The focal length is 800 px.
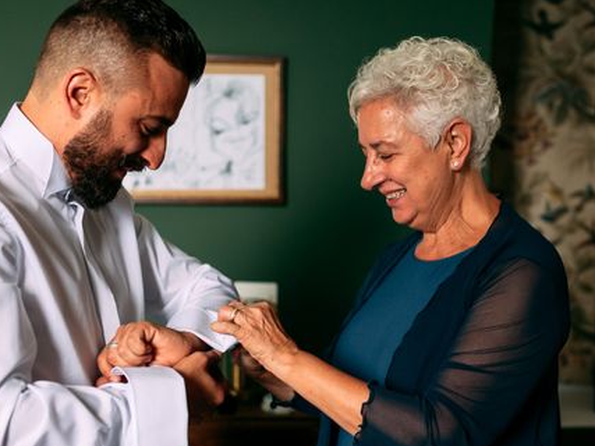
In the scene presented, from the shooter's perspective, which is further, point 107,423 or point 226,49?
point 226,49

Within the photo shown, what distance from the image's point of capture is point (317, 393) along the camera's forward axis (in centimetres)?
149

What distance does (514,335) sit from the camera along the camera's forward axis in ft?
4.69

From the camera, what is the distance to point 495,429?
144 centimetres

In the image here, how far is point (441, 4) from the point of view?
2.95m

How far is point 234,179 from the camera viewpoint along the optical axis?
295 cm

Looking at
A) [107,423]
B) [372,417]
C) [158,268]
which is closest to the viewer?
[107,423]

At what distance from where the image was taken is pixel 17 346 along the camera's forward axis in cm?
114

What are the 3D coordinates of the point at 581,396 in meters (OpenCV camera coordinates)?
(1.27, 0.78, 3.53)

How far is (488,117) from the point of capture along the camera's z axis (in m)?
1.66

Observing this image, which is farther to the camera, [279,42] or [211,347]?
[279,42]

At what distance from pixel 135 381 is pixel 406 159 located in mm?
741

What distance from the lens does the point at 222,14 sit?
2.93 m

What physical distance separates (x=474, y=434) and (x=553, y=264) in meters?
0.35

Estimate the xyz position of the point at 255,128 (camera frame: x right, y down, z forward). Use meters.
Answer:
(-0.15, -0.35, 2.93)

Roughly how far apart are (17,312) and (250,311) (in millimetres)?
513

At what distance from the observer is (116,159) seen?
4.51ft

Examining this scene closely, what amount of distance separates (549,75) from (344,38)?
1.12 metres

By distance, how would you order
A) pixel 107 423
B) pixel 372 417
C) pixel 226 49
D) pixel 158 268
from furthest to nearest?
pixel 226 49
pixel 158 268
pixel 372 417
pixel 107 423

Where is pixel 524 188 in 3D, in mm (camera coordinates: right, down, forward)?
(1023, -154, 3533)

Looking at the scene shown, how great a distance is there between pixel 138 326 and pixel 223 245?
5.26 feet

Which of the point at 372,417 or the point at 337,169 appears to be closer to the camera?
the point at 372,417

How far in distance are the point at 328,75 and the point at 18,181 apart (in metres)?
1.78
